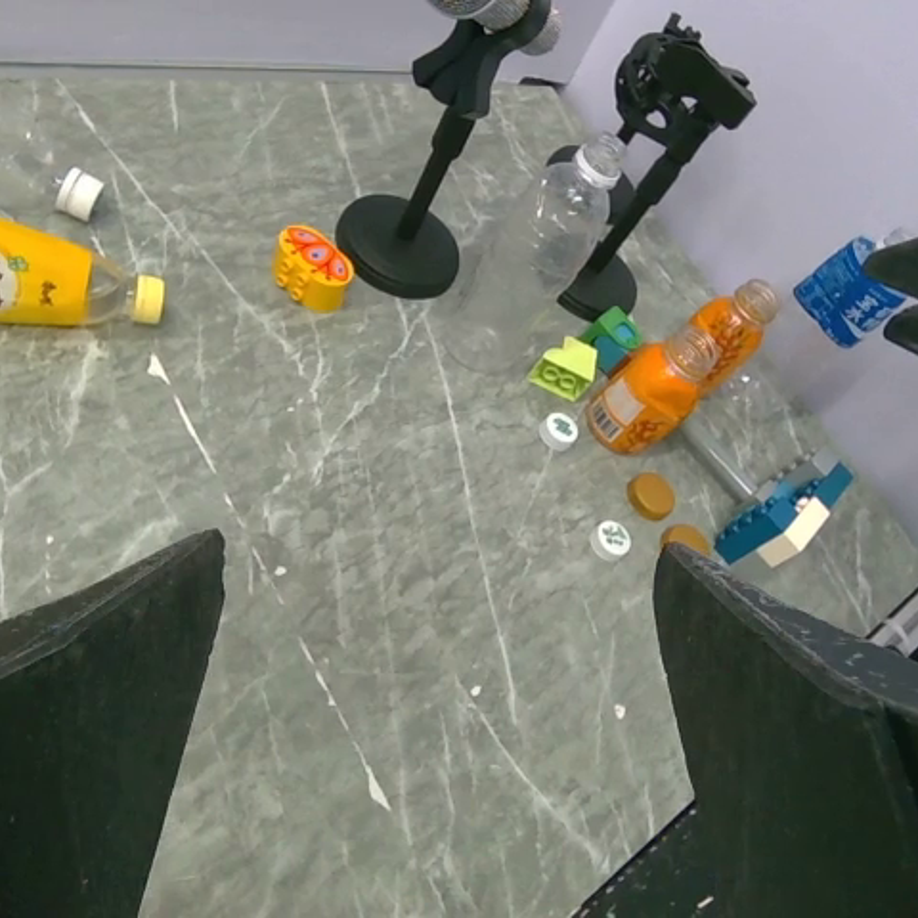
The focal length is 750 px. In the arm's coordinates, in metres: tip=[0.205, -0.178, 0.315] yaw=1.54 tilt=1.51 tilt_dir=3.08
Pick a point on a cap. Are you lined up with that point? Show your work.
Cap: at (150, 291)
Where the gripper would land if it went straight down: (209, 814)
Offset right in the picture ≈ -0.103 m
Offset up in the picture ≈ 0.292 m
Picture right, in the arm's axes = (cos(yaw), sin(yaw)) = (cos(1.54), sin(1.54)) = (0.031, 1.000)
Picture up, in the arm's axes = (-sin(yaw), cos(yaw)) = (-1.000, 0.031)
Move = offset right × picture right + offset up × picture up = -0.103 × (0.031, 1.000) + 0.292 × (-1.000, 0.031) = (-0.295, -0.094) m
Target = tip + move = (0.205, -0.178) + (-0.295, -0.094) = (-0.090, -0.272) m
Distance to move = √((-0.295)² + (-0.094)²) = 0.310 m
Lined up (within 0.02 m)? 0.310 ≥ 0.02, so no
